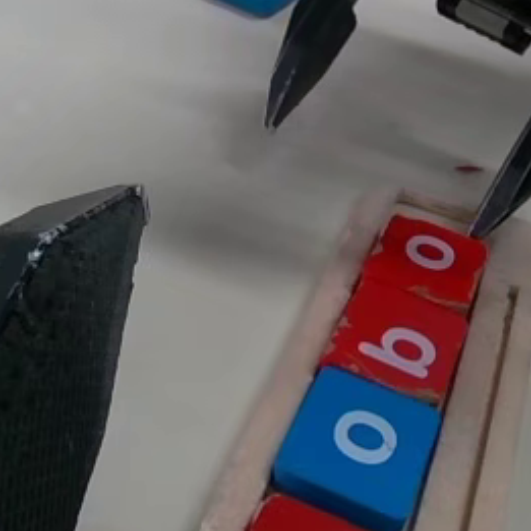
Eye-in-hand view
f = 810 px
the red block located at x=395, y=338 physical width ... 3 cm.
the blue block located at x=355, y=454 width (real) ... 3 cm.
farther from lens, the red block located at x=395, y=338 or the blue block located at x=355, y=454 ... The red block.
